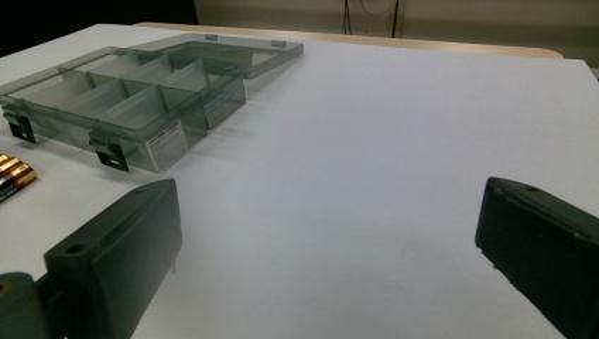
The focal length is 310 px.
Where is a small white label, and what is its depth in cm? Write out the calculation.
Position in the image: (167, 147)
Edges: (151, 157), (184, 135)
Span in pixels = √((184 − 151)² + (157 − 135)²) = 40 px
Physical span ≈ 3.2 cm
Depth = focal length × physical span ÷ span in pixels = 310 × 3.2 ÷ 40 = 24.8 cm
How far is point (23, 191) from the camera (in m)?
0.23
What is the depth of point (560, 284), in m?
0.07
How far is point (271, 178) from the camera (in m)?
0.23
